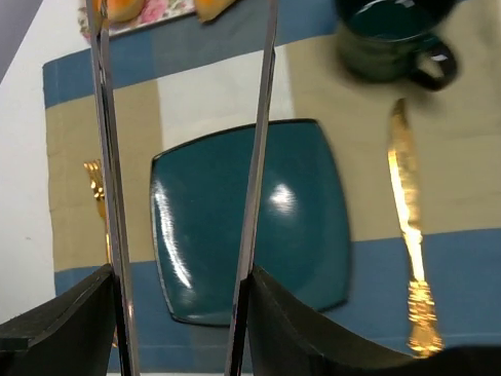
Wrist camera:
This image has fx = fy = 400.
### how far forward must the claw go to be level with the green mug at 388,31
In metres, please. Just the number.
0.279

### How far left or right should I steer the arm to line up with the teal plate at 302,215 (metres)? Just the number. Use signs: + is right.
0.097

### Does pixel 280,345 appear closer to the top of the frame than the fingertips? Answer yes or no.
No.

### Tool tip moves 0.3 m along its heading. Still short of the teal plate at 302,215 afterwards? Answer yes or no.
No.

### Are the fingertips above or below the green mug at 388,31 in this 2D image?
Below.

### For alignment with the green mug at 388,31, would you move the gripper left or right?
right

